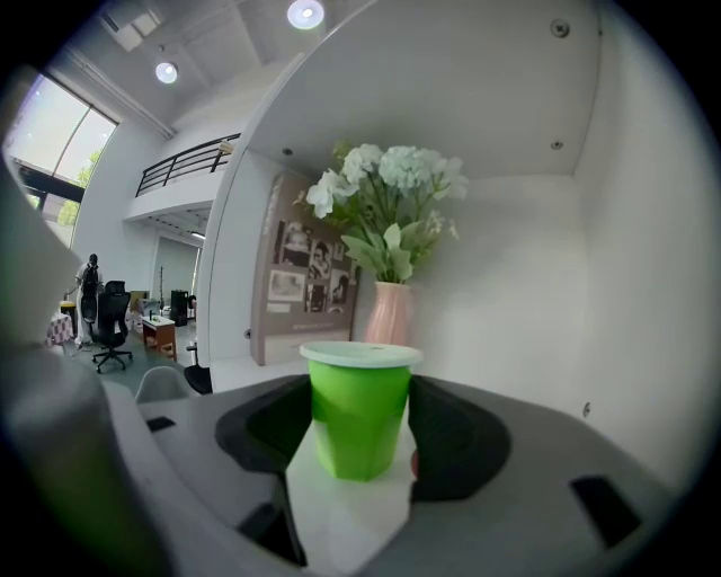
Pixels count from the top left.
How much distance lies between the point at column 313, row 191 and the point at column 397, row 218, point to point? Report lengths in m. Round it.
Looks like 0.10 metres.

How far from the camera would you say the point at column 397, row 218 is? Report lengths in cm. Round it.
About 17 centimetres.

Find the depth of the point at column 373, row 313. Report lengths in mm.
Maybe 213 millimetres.

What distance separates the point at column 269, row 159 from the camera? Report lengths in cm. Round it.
It's about 20 centimetres away.

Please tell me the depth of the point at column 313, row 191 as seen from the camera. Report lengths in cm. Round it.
The point at column 313, row 191 sits about 18 centimetres away.

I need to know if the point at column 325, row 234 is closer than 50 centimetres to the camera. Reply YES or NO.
YES

